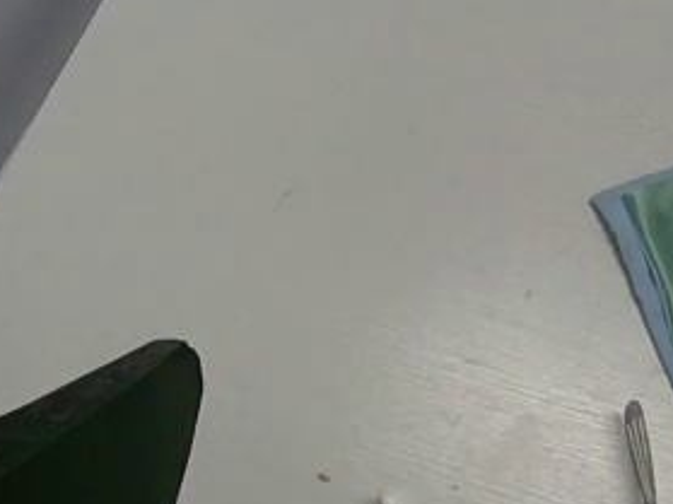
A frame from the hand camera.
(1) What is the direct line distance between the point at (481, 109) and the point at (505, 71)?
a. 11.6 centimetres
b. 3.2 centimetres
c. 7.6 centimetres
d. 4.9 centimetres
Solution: b
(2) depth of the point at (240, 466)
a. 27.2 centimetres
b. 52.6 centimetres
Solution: b
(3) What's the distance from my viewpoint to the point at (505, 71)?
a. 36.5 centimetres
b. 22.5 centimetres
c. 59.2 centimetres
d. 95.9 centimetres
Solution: c
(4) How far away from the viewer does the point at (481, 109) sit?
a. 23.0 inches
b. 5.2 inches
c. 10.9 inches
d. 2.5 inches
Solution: a
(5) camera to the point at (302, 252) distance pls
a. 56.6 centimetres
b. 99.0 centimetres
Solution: a
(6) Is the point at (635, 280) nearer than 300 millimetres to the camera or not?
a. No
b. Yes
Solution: a
